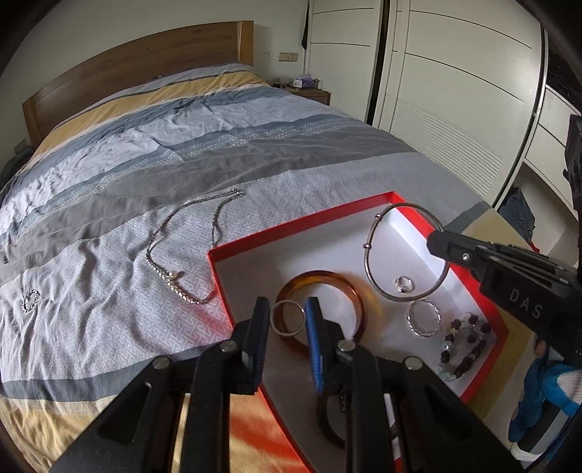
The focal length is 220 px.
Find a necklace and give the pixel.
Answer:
[172, 282]

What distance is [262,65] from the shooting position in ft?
4.39

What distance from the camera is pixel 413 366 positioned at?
6.1 centimetres

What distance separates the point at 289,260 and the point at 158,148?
1.316 ft

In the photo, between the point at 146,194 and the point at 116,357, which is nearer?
the point at 116,357

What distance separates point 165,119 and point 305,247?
2.238 ft

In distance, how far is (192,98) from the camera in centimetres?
79.2

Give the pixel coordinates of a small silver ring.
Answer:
(288,318)

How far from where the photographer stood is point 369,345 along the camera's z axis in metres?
0.16

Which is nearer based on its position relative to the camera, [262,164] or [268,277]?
[268,277]

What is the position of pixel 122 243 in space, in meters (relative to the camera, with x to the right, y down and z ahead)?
(-0.195, -0.001, 0.210)

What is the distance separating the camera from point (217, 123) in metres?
0.49

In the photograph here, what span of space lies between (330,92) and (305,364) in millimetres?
1788

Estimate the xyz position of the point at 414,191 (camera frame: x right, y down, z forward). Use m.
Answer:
(0.191, -0.082, 0.295)

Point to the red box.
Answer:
(487, 309)

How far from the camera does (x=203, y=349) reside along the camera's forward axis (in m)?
0.15

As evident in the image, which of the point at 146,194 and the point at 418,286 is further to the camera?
the point at 146,194

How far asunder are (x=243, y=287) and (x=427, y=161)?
45.2 cm

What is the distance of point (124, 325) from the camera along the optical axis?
14.9 cm

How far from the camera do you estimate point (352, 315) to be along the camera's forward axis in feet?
0.57

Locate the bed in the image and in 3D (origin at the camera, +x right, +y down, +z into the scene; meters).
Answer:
(109, 182), at (-0.333, -0.116, 0.306)
